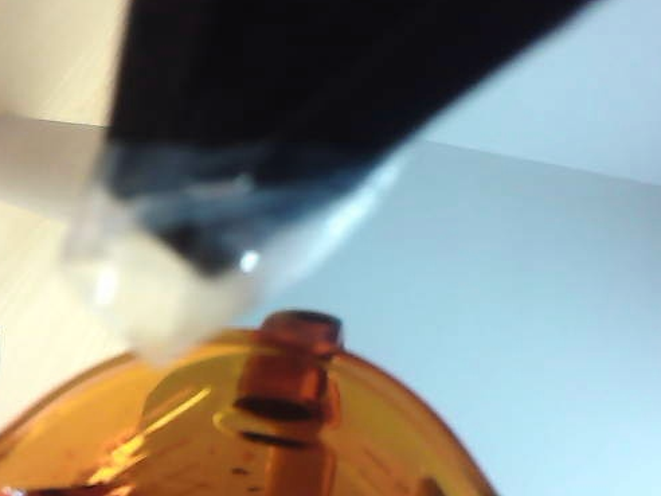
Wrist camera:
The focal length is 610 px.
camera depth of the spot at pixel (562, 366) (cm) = 83.2
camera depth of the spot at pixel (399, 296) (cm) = 90.1
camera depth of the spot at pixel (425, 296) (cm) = 90.1
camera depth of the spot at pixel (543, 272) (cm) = 93.5
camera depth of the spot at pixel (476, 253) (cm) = 95.7
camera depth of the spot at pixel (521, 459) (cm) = 74.5
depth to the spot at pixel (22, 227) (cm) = 40.7
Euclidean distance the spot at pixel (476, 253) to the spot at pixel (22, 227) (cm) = 70.0
